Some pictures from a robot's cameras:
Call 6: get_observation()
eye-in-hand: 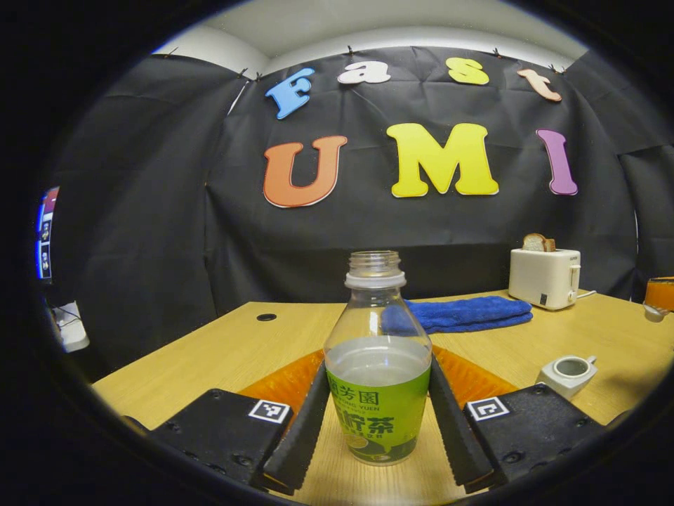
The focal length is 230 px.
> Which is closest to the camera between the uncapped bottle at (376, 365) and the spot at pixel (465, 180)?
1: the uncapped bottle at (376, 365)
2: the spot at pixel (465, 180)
1
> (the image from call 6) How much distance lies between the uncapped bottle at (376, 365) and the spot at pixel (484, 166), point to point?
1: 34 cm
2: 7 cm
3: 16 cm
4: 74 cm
4
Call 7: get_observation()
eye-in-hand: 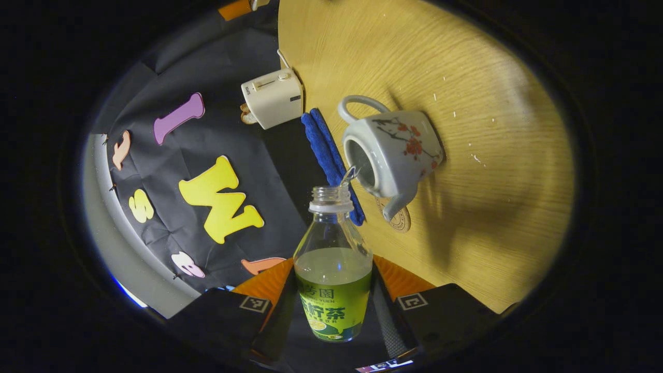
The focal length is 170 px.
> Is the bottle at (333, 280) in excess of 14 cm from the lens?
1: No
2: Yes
1
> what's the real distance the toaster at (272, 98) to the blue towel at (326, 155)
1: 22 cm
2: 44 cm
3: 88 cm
1
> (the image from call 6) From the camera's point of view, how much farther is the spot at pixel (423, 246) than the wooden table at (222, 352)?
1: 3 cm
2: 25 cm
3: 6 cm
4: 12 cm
2
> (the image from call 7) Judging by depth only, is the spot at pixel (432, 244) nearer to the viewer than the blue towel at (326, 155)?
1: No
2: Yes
2
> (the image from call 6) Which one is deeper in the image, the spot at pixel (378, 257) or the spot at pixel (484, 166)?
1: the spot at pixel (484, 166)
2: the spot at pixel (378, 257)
1
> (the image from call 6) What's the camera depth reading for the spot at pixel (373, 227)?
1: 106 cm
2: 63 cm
2
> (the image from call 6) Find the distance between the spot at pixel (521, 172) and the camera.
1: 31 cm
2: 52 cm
2
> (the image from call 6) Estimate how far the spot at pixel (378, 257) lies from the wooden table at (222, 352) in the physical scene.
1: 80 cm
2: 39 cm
2
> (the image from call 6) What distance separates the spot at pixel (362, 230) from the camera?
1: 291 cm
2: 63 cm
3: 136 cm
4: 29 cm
2
